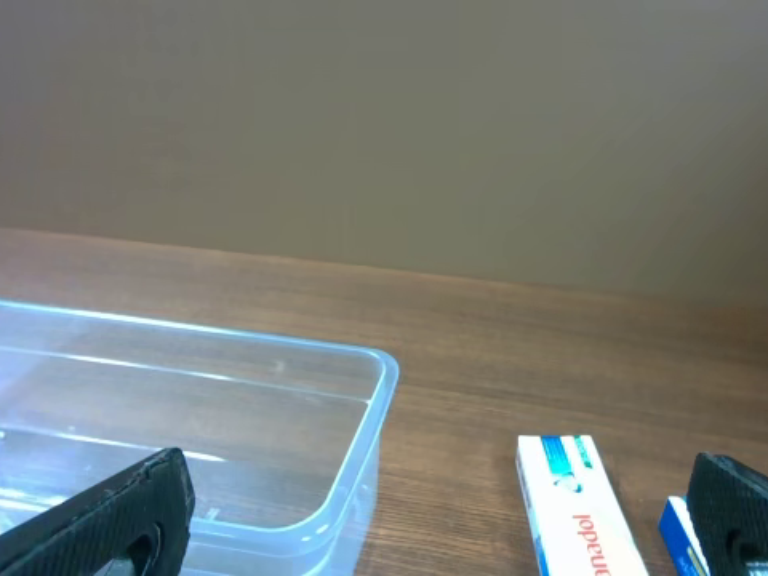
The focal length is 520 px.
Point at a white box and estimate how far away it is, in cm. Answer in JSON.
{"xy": [581, 535], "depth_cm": 28.5}
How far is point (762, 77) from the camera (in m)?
0.506
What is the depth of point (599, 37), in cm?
50.9
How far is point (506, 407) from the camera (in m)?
0.419
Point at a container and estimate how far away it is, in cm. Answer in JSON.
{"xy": [84, 389], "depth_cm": 33.0}
